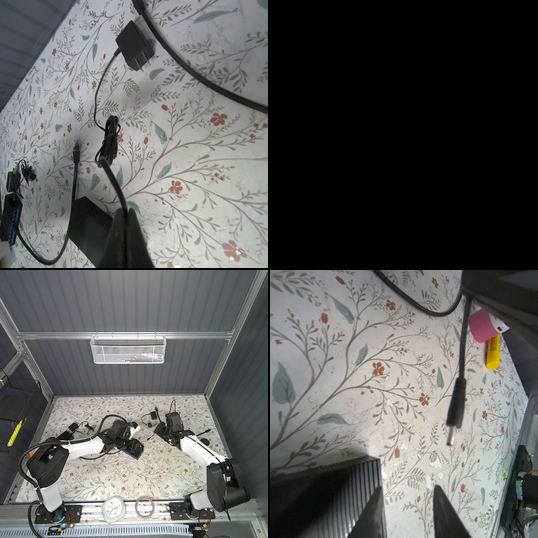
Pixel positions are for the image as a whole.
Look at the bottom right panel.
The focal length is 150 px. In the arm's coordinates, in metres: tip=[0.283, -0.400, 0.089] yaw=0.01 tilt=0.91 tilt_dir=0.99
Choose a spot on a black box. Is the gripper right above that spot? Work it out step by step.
Black box: at (306, 502)
Going straight down, the gripper lands at: (374, 483)
Offset right in the image: about -0.047 m
Offset up in the image: about -0.006 m
Image right, in the arm's axes = (cos(yaw), sin(yaw)) = (cos(0.01), sin(0.01)) = (1.000, 0.010)
Image up, in the arm's axes = (-sin(yaw), cos(yaw)) = (-0.010, 1.000)
Move = offset right * image right + offset up * image up = -0.047 * (1.000, 0.010) + (-0.006) * (-0.010, 1.000) = (-0.047, -0.006) m
New position = tip + move = (0.283, -0.400) + (-0.047, -0.006) = (0.236, -0.406) m
Distance to move = sqrt((-0.047)^2 + (-0.006)^2) = 0.047 m
Lined up (within 0.02 m)? 0.047 >= 0.02, so no
